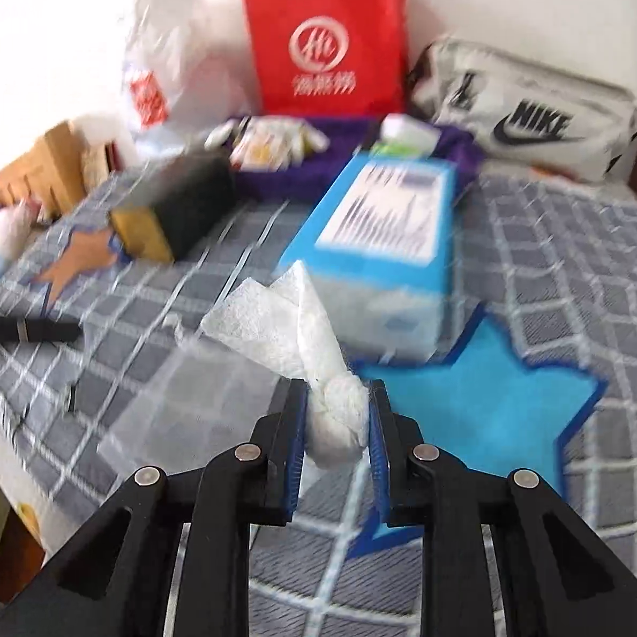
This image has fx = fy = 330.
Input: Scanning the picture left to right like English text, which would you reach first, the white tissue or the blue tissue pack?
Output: The white tissue
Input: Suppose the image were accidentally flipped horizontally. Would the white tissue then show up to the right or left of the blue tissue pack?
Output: Right
